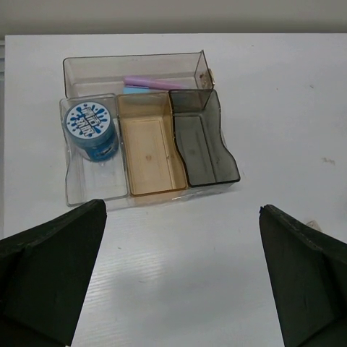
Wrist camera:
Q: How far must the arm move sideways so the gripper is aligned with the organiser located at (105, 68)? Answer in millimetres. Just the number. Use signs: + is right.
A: -142
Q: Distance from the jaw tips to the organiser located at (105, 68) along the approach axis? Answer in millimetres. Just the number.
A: 354
